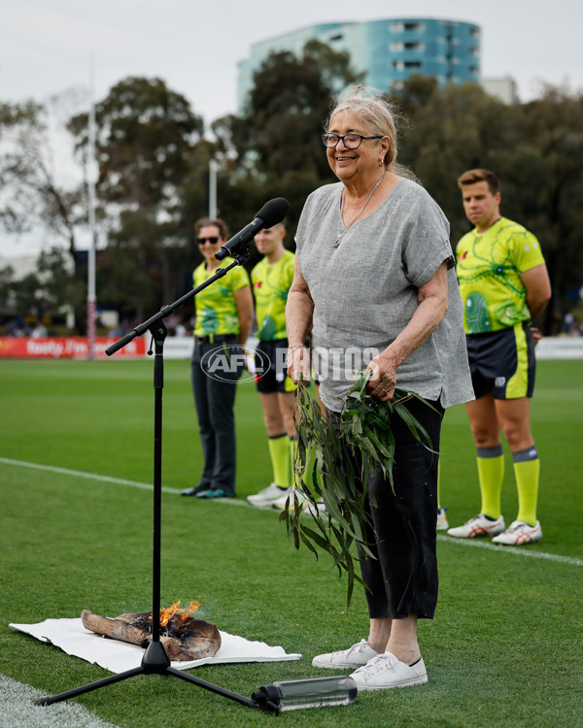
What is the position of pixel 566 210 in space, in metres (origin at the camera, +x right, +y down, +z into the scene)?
(14.61, -8.17, 51.03)

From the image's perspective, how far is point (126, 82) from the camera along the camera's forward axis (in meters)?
61.5

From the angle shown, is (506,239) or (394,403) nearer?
(394,403)

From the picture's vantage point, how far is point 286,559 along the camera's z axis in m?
5.91

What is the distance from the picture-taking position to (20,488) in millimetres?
8656

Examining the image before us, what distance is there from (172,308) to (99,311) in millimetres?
70740

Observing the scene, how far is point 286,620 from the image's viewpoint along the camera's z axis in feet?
15.0

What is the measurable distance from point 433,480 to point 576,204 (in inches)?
1979

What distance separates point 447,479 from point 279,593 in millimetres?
4553

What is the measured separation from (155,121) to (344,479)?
6108cm

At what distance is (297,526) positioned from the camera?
356 cm

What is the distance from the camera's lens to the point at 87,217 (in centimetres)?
5966

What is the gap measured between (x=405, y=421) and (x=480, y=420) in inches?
124

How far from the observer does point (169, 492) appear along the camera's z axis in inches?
340

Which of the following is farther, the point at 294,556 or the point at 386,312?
the point at 294,556

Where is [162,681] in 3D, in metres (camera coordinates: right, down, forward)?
(-0.50, 1.23, 3.71)

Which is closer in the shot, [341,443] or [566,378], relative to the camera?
[341,443]

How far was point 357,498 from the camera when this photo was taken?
3656 millimetres

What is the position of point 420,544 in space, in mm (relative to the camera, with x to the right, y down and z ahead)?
(502, 702, 3748)

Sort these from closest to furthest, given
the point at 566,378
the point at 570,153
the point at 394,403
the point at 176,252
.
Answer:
the point at 394,403 → the point at 566,378 → the point at 570,153 → the point at 176,252

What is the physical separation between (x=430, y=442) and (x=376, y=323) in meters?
0.50

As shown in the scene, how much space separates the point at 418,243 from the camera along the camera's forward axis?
3.63 meters

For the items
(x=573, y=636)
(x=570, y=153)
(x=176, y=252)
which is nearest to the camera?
(x=573, y=636)
